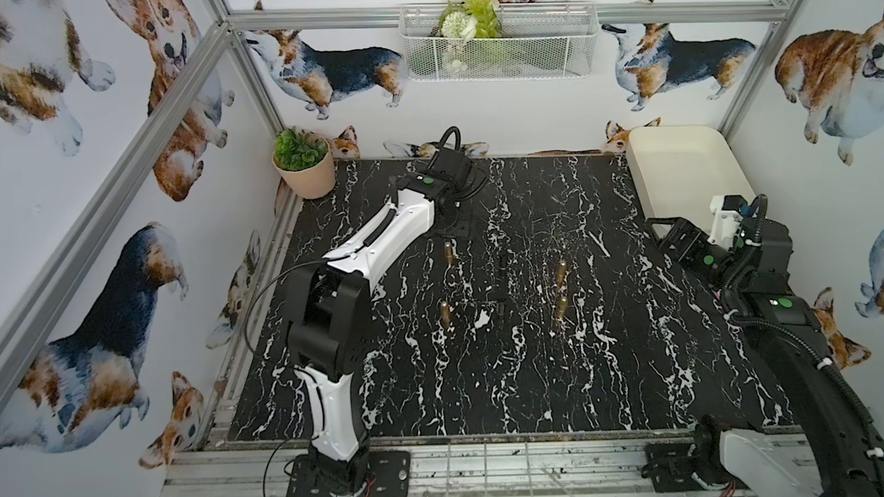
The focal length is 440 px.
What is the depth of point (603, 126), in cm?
121.2
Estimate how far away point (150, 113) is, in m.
0.73
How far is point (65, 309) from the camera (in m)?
0.54
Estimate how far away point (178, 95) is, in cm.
76.6
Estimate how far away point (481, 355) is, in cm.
89.0
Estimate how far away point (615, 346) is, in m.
0.90
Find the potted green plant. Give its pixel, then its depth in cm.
(303, 158), 105.0 cm
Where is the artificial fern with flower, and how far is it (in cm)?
(476, 16), 83.1 cm
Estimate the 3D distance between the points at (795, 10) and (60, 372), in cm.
138.5
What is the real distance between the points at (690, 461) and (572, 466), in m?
0.20
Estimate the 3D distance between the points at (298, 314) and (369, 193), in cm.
68.2
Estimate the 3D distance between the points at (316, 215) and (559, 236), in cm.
61.3
